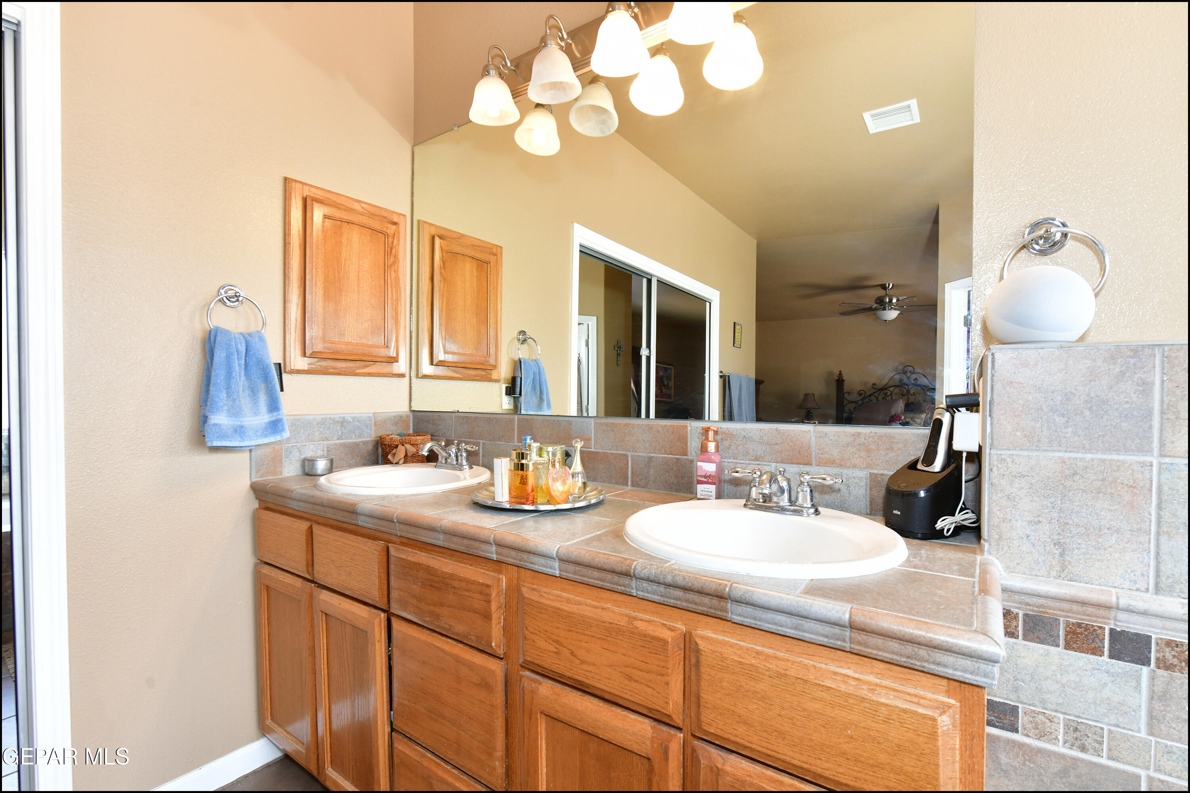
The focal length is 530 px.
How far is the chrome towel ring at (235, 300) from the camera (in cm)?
154.4
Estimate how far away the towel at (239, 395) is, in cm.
151.2
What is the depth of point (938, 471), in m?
0.973
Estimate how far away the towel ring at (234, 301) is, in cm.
154.4
